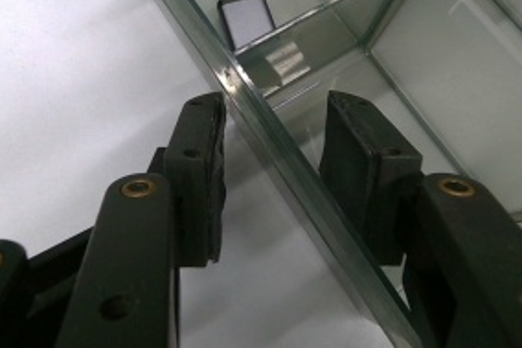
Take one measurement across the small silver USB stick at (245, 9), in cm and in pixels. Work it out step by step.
Actual span ≈ 1.4 cm
Edges: (220, 19), (265, 3)
Apparent span = √((265 − 220)² + (19 − 3)²) = 48 px
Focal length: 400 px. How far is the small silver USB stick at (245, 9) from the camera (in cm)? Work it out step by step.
Depth = focal length × actual span ÷ apparent span = 400 × 1.4 ÷ 48 = 11.7 cm
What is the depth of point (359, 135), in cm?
7.3
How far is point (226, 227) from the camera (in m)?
0.106
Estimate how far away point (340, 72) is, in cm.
12.0
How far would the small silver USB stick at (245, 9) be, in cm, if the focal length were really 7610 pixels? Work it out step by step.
Depth = focal length × actual span ÷ apparent span = 7610 × 1.4 ÷ 48 = 222.0 cm
